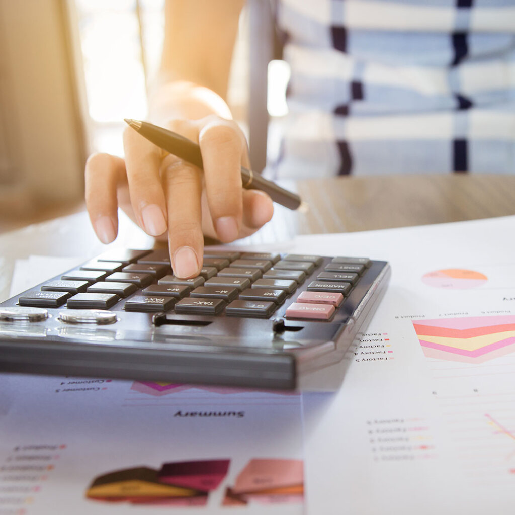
the pen seen at (195,158) width, estimated (millimetres) ... 12
the calculator key seen at (88,317) size along longest axis (millimetres) ... 23
the calculator key seen at (88,317) observed depth (millimetres) ... 362
